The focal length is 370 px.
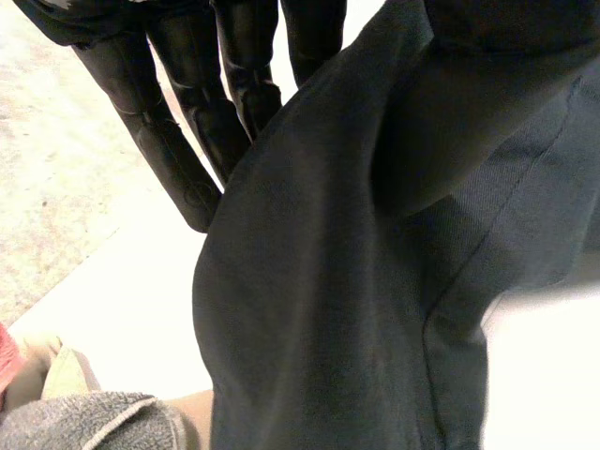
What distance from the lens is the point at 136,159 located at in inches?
22.92

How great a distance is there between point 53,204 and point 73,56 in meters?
0.209

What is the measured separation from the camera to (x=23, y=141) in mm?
491

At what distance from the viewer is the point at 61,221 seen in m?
0.542

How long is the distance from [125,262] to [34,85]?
262mm

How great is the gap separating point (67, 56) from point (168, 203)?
0.781 ft

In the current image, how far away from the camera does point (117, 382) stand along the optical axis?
0.349 metres

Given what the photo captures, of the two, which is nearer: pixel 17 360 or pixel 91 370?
pixel 17 360

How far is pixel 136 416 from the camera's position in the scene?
207 millimetres

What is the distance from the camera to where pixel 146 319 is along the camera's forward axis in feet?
1.323

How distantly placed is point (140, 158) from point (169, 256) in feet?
0.670

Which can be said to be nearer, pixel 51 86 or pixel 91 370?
pixel 91 370

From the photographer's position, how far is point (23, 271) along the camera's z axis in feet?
1.734

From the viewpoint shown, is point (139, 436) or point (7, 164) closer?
point (139, 436)

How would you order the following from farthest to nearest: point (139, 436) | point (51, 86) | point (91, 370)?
point (51, 86)
point (91, 370)
point (139, 436)

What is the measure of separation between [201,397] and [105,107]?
461 mm

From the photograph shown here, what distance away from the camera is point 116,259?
0.525m

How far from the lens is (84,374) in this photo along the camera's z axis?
31.6 cm

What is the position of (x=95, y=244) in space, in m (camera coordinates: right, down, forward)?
(-0.323, 0.025, 0.574)

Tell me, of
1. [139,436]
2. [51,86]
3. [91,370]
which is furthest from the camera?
[51,86]

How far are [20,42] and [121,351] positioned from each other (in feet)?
1.340

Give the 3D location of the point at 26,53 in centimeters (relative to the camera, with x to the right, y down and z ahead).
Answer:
(-35.2, -22.4, 46.9)

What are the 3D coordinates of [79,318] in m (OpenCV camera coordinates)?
(-0.276, 0.112, 0.455)
